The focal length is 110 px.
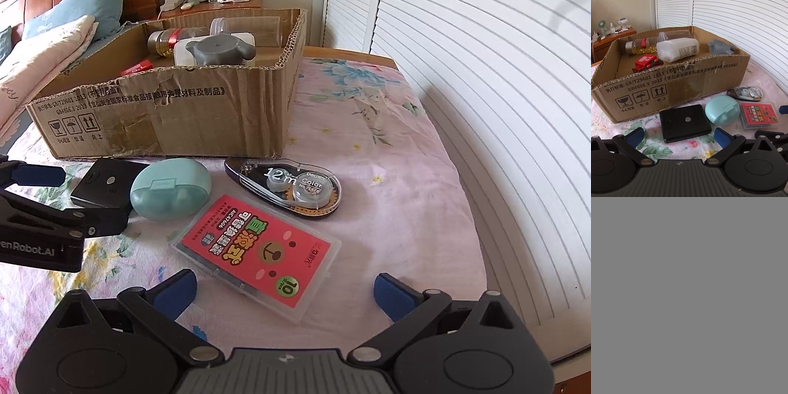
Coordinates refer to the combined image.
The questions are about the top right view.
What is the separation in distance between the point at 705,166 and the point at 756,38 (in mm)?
505

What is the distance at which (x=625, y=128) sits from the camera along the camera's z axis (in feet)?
0.48

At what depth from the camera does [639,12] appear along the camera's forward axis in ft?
3.15

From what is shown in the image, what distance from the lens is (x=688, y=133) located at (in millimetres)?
144

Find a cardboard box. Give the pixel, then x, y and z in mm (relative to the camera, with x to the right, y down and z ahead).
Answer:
[684, 85], at (-7, -18, 152)

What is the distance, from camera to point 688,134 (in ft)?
0.47

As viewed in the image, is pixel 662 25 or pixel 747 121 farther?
pixel 662 25

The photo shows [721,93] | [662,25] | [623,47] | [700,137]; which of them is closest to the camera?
[700,137]

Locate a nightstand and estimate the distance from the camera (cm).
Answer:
(612, 38), 71.5 cm

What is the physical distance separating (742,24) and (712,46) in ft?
1.28

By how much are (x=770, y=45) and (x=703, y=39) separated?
0.28 m

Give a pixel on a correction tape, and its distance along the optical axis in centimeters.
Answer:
(747, 92), 20.3 centimeters

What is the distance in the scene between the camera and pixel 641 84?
12.1 cm

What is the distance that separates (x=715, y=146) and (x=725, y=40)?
0.21m

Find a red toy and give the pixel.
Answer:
[647, 63]

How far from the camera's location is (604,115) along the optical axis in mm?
157

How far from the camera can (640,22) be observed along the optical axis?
41.88 inches

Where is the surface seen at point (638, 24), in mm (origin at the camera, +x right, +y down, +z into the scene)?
(-592, -918, 1063)

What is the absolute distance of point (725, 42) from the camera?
21.3 centimetres

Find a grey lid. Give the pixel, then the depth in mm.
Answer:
(721, 47), 158 mm

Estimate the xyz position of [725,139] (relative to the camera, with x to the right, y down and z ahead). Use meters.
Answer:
(0.039, 0.043, 0.109)

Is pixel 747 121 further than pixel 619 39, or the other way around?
pixel 619 39

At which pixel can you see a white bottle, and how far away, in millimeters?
(678, 49), 218 millimeters
